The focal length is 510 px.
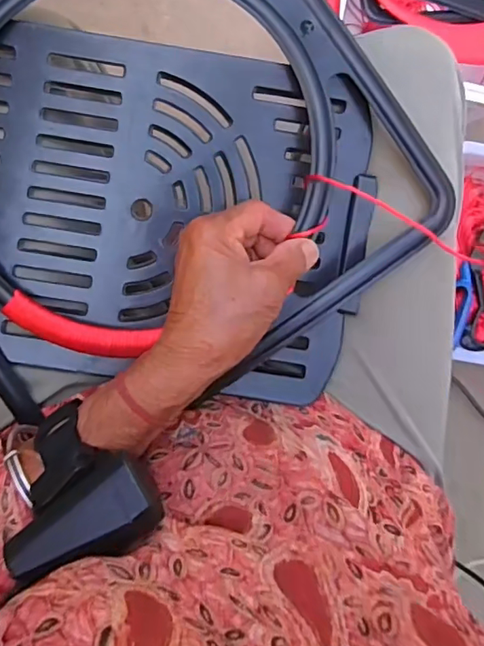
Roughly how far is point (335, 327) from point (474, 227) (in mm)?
466

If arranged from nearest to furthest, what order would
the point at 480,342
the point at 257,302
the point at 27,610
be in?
the point at 27,610, the point at 257,302, the point at 480,342

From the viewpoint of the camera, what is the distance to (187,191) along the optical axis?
0.35m

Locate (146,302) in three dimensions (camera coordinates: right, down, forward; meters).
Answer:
(-0.069, -0.019, 0.367)

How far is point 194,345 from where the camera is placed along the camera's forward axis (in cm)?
28.9

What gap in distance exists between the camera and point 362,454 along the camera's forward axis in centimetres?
38.2

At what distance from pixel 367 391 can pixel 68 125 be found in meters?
0.28

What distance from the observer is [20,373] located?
35.4 centimetres

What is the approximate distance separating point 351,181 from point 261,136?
0.238ft

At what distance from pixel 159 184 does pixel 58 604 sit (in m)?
0.24

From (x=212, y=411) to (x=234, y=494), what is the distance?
55mm

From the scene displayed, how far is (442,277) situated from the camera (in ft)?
1.34

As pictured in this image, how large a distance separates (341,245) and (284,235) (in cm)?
6.1

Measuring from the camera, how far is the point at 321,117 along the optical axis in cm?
32.5

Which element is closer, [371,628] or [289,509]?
[371,628]

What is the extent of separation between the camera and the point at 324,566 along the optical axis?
0.28 m

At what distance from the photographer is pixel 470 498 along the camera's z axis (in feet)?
3.01

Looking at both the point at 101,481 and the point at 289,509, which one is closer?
the point at 101,481

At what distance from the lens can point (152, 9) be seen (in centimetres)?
70.3

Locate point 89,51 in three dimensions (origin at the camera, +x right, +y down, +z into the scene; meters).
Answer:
(-0.108, -0.192, 0.320)

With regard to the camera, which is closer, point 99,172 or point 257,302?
point 257,302

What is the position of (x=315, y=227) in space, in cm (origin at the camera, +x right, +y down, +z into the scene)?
(4.7, -6.7, 34.2)

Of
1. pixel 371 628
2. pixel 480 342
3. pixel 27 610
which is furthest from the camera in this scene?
pixel 480 342
